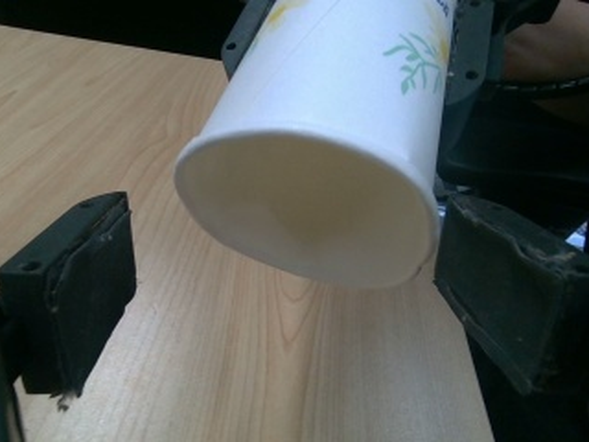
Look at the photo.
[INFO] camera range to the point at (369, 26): 92 mm
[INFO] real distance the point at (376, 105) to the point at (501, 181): 297 mm
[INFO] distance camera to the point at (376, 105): 82 mm
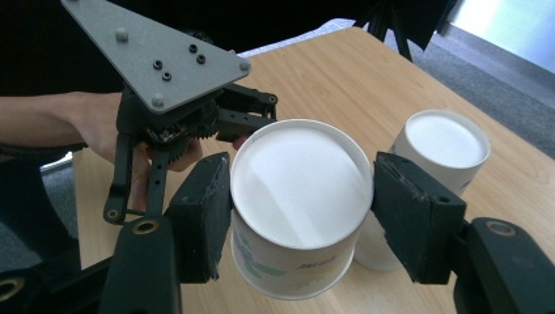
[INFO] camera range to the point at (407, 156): 193 mm
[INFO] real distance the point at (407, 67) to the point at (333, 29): 1465 mm
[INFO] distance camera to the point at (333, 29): 1842 mm
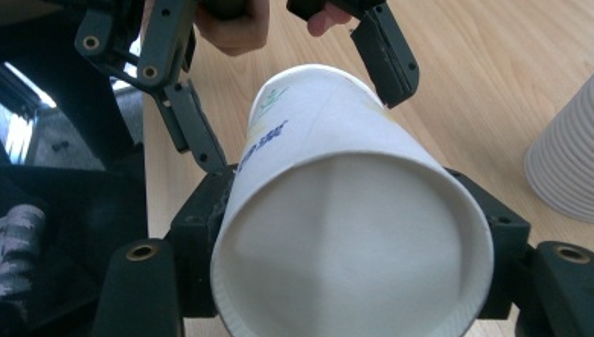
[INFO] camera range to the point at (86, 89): 414 mm
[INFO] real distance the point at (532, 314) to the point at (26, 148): 1435 mm
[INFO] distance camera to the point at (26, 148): 1127 mm
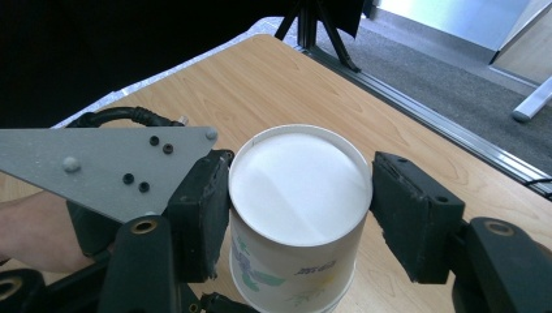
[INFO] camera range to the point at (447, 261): 72 mm
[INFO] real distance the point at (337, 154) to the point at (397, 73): 1565 mm
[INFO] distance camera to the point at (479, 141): 1171 mm
